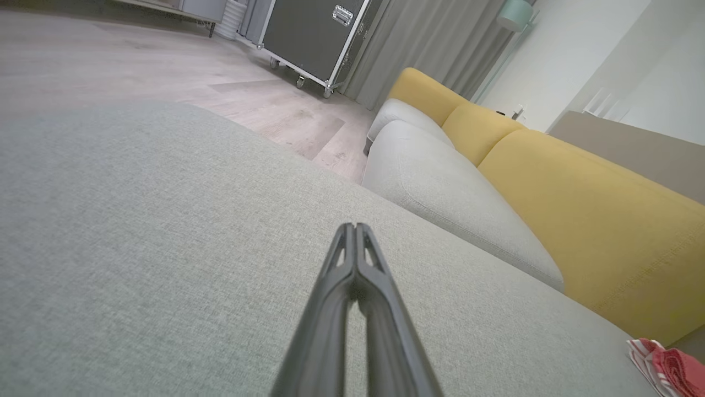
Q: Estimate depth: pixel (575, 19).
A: Somewhere near 194.5 centimeters.
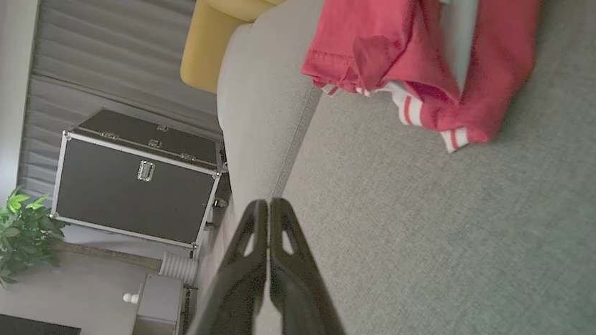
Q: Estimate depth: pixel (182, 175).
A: Somewhere near 264.2 centimeters.
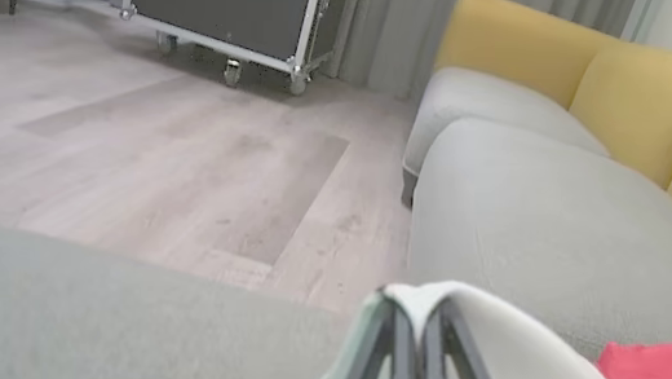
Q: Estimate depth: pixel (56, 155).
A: Somewhere near 151.3 centimeters.
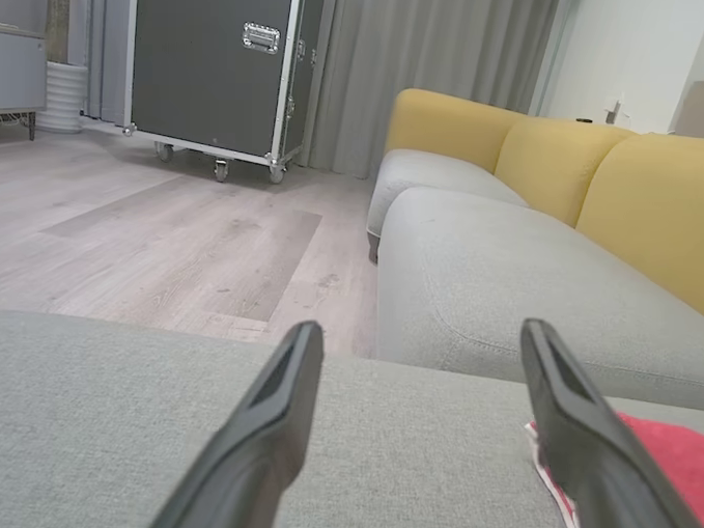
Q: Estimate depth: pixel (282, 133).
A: Somewhere near 254.5 centimeters.
